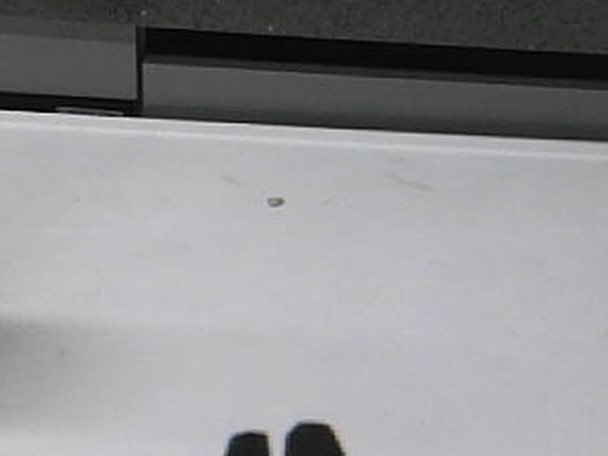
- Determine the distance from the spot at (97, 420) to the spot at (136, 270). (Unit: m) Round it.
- About 0.10 meters
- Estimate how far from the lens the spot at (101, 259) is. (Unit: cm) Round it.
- About 46 centimeters
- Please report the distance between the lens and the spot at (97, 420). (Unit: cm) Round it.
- About 36 centimeters
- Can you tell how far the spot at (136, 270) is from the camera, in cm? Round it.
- About 45 centimeters
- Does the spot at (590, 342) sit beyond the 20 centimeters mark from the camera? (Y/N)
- Y
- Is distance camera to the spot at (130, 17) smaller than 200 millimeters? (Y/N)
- N
